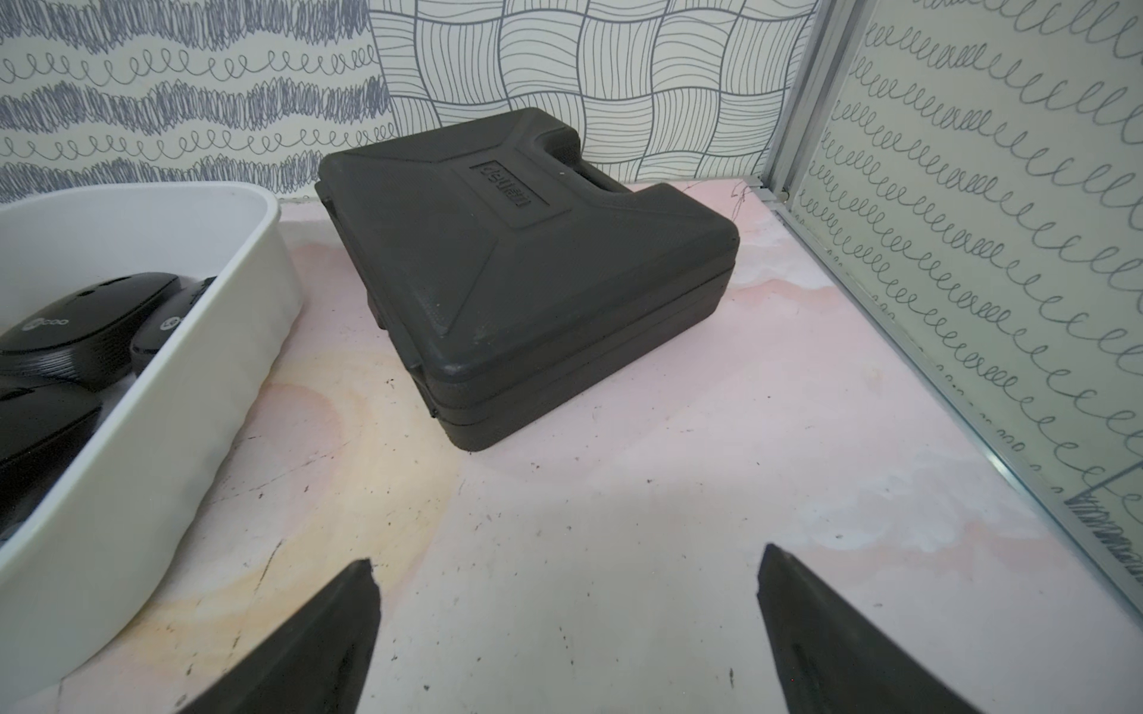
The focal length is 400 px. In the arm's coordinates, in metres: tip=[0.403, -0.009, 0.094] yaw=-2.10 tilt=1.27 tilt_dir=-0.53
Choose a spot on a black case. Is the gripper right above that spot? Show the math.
Black case: pixel (533, 273)
Spot straight below the gripper: (563, 656)
Error right in the image ≈ -0.017 m
Error up in the image ≈ 0.126 m
Image right, in the arm's axes = (cos(yaw), sin(yaw)) = (cos(-2.10), sin(-2.10)) = (-0.505, -0.863)
Image up, in the arm's axes = (-sin(yaw), cos(yaw)) = (0.863, -0.505)
Move = error right × image right + error up × image up = -0.017 × (-0.505, -0.863) + 0.126 × (0.863, -0.505) = (0.117, -0.049) m
Goal = tip + move = (0.403, -0.009) + (0.117, -0.049) = (0.520, -0.058) m
Distance to move = √(0.117² + (-0.049)²) = 0.127 m
Lined up (within 0.02 m)? 0.127 ≥ 0.02, so no
